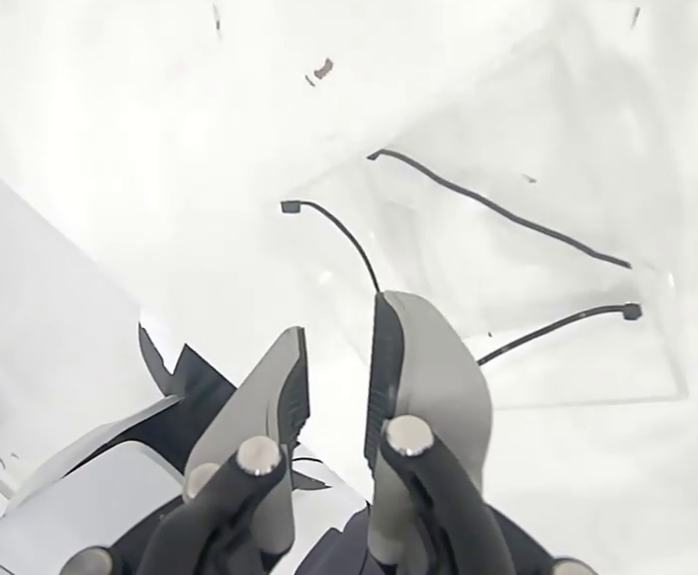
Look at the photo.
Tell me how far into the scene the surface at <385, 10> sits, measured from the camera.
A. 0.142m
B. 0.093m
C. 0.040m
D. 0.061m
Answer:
A
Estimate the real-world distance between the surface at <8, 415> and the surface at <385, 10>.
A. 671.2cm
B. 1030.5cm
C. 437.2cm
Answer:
C
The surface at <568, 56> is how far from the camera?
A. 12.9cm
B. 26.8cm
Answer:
A
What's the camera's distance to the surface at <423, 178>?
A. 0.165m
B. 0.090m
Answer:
A
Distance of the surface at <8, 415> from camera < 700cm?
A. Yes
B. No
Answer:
A
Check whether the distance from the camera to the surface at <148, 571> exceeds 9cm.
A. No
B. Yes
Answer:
A
